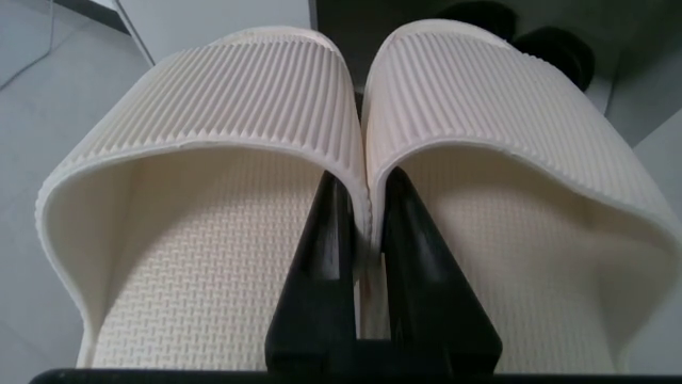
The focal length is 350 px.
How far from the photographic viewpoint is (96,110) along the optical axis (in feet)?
2.961

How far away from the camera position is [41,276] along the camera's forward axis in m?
0.655

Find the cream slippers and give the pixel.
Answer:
(214, 160)

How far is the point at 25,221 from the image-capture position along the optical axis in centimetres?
73.4

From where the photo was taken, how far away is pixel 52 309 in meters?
0.623

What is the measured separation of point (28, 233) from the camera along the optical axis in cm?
71.7

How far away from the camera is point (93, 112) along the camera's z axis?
899mm
